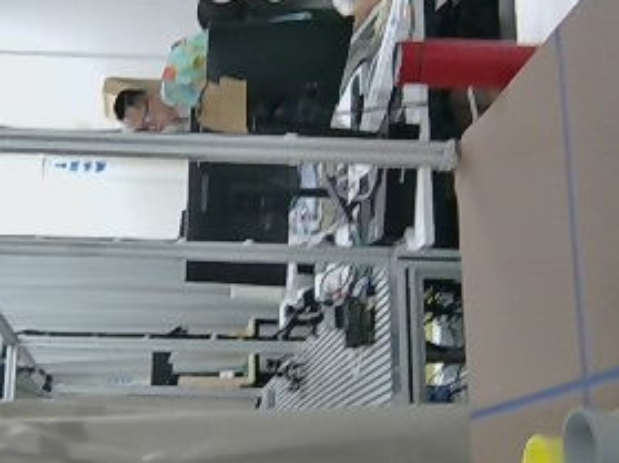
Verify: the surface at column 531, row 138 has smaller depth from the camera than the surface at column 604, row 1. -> no
